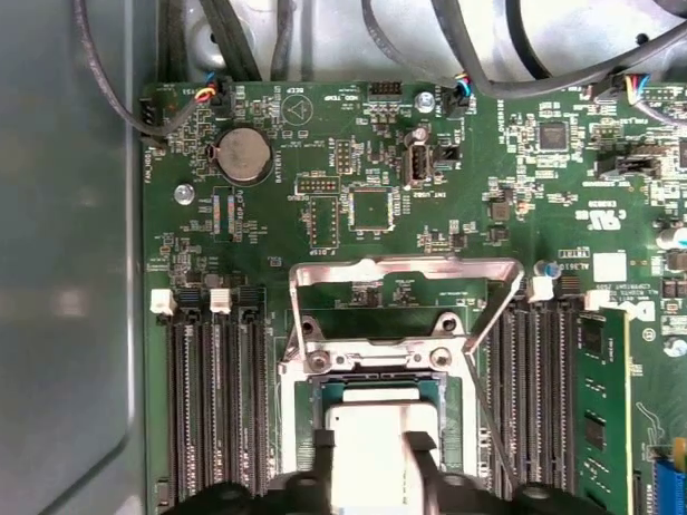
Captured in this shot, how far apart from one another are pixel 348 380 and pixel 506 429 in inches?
2.59

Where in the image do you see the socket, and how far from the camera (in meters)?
[375, 384], 0.167 meters

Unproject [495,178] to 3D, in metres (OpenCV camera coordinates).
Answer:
(0.061, -0.031, 0.176)

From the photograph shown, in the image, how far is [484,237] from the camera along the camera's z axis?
17.6 centimetres

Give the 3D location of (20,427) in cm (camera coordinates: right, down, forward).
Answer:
(-7.8, 4.1, 10.4)

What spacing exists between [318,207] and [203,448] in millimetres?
103

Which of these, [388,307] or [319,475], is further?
[388,307]

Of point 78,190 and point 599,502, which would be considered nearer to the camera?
point 78,190

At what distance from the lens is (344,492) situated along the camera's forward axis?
15.6 cm

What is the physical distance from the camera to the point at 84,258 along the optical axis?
134 millimetres

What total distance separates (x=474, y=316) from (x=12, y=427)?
15.0 cm

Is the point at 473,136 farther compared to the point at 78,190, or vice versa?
the point at 473,136

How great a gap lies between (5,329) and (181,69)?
0.131 m

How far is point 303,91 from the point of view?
0.174m

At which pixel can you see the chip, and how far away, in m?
(373, 474), 0.160 m

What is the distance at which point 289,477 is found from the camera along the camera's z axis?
110 mm

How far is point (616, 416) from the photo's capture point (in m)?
0.147

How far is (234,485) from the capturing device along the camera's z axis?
0.104 metres

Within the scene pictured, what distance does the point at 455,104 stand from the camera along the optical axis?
16.7cm
